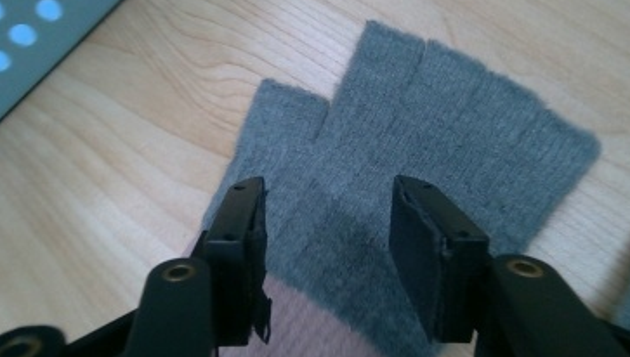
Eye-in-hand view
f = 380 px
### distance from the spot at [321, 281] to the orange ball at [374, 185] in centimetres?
I can't spot any orange ball.

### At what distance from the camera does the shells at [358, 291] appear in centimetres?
I can't find the shells in this picture.

### What's the z-distance of the grey fingerless glove at [415, 162] from the camera in centimetres?
approx. 14.2 cm

### How far into the scene is the spot at [420, 281], counting from the camera in centimetres?
approx. 8.1 cm

### Locate a pink cuff with one point.
[304, 344]

